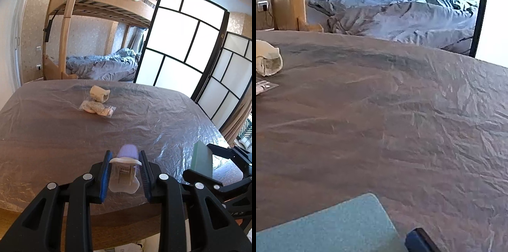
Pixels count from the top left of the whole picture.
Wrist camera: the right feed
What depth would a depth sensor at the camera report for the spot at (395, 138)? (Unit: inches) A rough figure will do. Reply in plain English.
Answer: The distance between the camera and the spot at (395, 138) comes out to 9 inches.
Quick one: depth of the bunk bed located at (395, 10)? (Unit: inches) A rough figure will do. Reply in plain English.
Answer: The camera is separated from the bunk bed located at (395, 10) by 64 inches.
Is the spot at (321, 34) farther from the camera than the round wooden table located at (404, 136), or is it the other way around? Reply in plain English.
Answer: Of the spot at (321, 34) and the round wooden table located at (404, 136), the one farther from the camera is the spot at (321, 34).
